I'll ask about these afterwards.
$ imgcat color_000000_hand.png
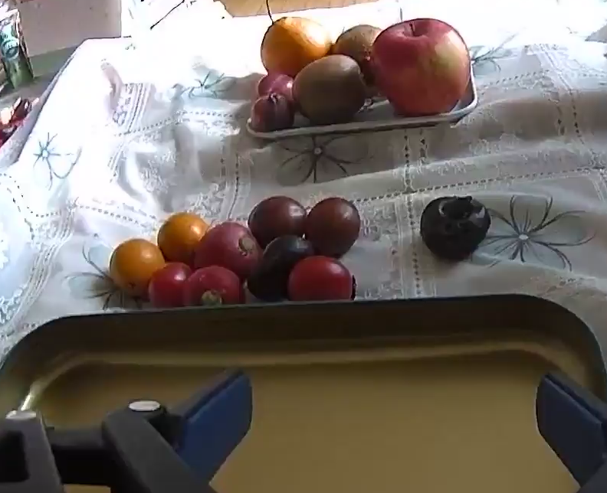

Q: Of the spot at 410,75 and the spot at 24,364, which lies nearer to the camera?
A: The spot at 24,364 is the nearer one.
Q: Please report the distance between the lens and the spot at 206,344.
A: 298mm or so.
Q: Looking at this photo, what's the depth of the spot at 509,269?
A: Approximately 299mm.
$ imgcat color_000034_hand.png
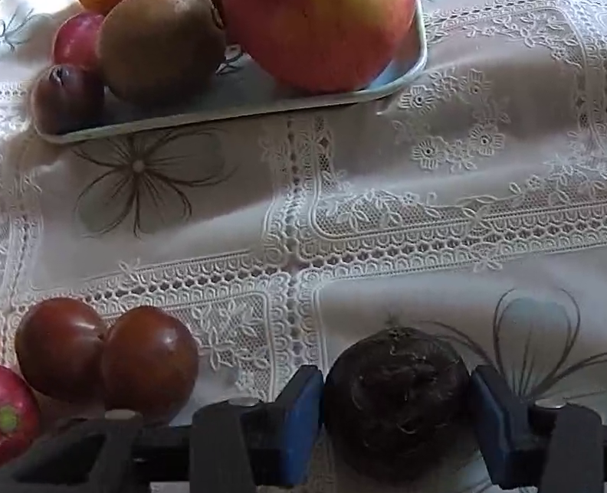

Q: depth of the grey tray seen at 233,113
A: That's 227mm.
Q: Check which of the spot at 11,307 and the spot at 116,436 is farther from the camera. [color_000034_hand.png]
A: The spot at 11,307, I'd say.
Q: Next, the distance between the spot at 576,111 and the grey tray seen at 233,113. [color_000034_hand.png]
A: It comes to 141mm.
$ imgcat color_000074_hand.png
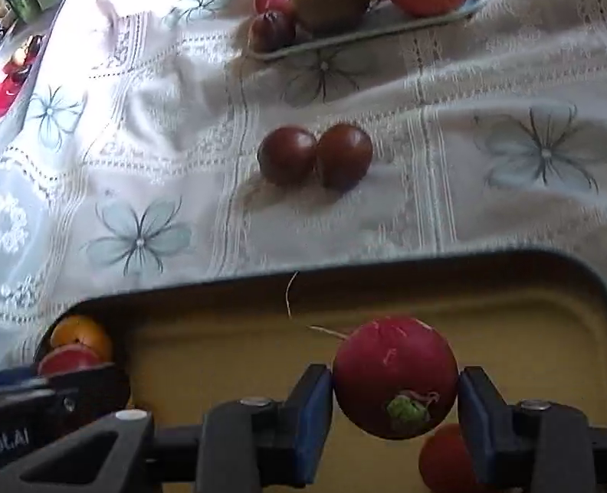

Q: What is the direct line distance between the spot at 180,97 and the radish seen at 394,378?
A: Around 372mm.
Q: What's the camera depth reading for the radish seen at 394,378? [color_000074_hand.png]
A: The depth is 128mm.
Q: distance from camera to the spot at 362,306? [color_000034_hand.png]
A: Depth: 187mm.
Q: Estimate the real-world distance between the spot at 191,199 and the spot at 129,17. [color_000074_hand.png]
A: approx 245mm
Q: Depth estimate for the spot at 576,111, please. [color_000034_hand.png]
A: It's about 211mm away.
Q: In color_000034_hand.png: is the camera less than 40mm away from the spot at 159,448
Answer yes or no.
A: No
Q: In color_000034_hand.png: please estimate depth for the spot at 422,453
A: 138mm.
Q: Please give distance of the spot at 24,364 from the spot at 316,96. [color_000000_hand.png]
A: About 291mm apart.
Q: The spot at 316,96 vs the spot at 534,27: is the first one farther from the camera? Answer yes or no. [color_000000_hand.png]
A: No
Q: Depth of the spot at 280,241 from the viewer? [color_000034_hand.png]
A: It's about 211mm away.
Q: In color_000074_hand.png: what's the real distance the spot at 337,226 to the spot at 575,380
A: Just about 162mm.
